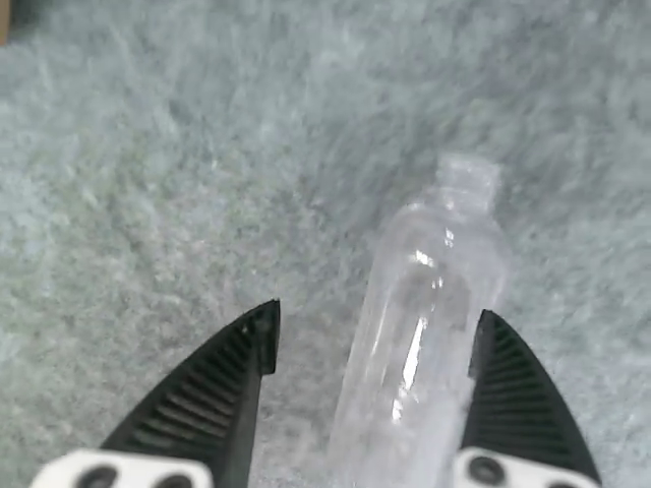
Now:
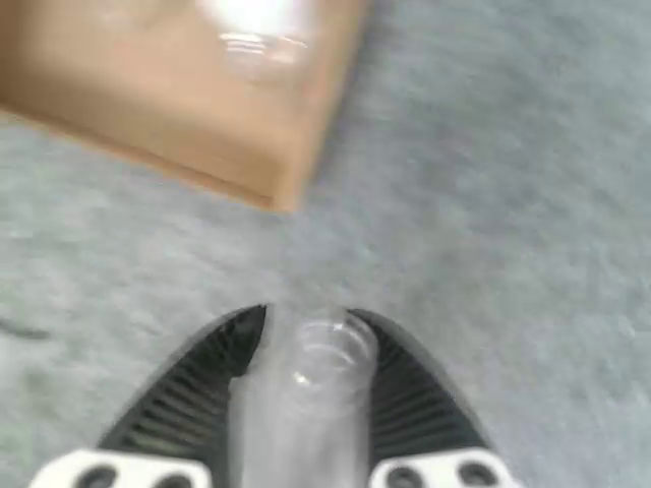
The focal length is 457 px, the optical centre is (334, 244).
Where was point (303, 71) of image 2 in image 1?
out of view
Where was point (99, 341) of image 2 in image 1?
out of view
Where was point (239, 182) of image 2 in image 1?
out of view
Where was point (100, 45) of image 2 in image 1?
out of view
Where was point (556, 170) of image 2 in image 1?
out of view
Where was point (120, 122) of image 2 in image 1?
out of view
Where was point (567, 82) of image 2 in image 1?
out of view
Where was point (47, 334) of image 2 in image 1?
out of view
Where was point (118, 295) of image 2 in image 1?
out of view
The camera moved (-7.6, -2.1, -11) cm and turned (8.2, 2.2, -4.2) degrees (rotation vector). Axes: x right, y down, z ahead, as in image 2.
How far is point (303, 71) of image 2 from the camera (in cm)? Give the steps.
Match in image 1: out of view, so can't triangulate
Depth ≈ 24.2 cm
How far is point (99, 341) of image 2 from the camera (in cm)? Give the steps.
Match in image 1: out of view, so can't triangulate
Depth ≈ 25.3 cm
